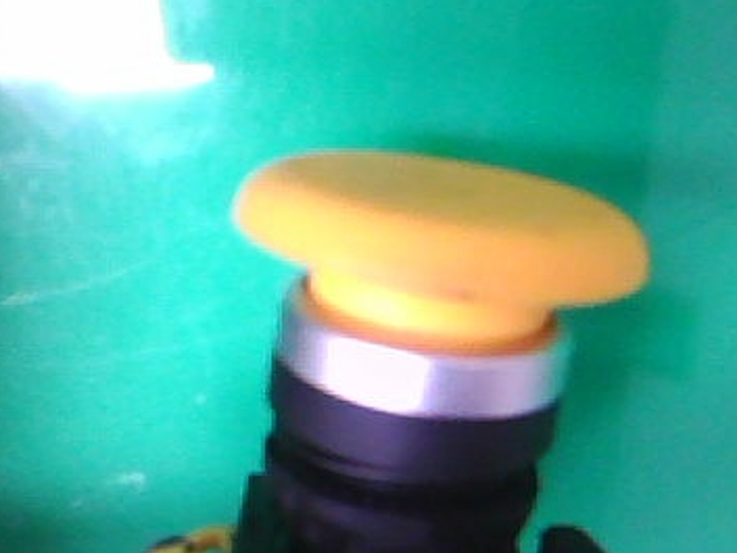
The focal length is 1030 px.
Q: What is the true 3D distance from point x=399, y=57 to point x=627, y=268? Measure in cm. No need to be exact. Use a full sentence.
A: The 3D distance between point x=399, y=57 and point x=627, y=268 comes to 4 cm.
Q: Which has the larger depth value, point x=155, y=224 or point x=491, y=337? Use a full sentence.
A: Between point x=155, y=224 and point x=491, y=337, the more distant from the lens is point x=155, y=224.
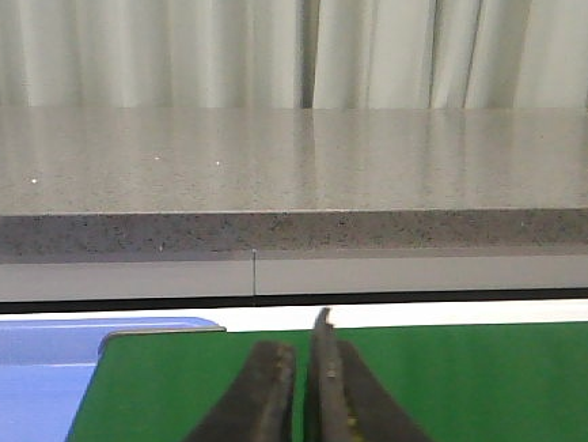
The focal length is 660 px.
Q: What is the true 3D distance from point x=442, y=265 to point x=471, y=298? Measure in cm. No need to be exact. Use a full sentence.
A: The 3D distance between point x=442, y=265 and point x=471, y=298 comes to 5 cm.
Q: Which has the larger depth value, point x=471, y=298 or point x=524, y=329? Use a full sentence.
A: Between point x=471, y=298 and point x=524, y=329, the more distant from the lens is point x=471, y=298.
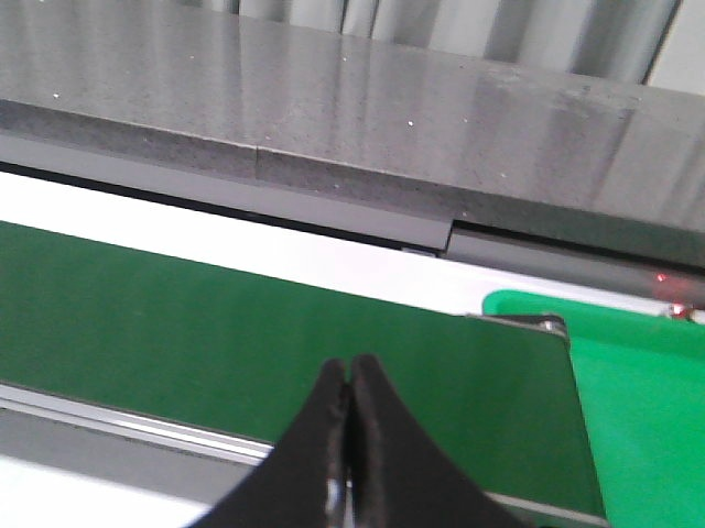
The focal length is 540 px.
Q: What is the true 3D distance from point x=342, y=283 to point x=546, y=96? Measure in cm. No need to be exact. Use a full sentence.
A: The 3D distance between point x=342, y=283 and point x=546, y=96 comes to 55 cm.
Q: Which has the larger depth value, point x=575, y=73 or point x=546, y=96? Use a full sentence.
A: Between point x=575, y=73 and point x=546, y=96, the more distant from the lens is point x=575, y=73.
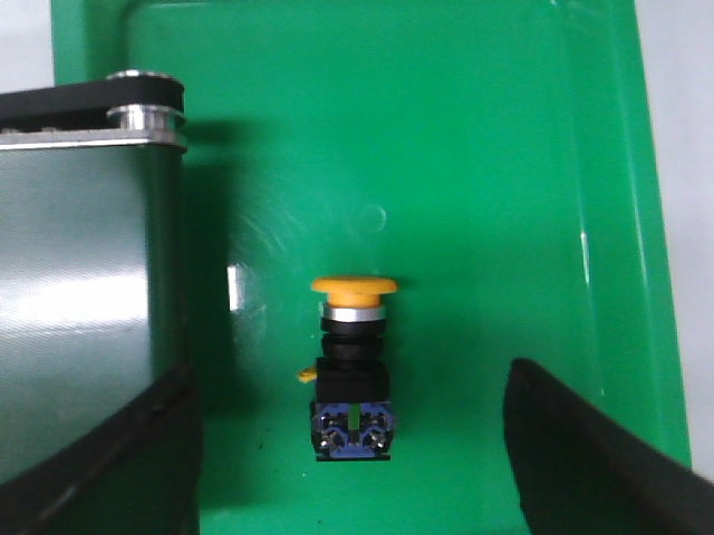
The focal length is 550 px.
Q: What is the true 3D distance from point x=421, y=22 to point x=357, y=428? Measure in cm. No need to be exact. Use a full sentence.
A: The 3D distance between point x=421, y=22 and point x=357, y=428 comes to 20 cm.
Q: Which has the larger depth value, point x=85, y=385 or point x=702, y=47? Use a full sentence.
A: Between point x=85, y=385 and point x=702, y=47, the more distant from the lens is point x=702, y=47.
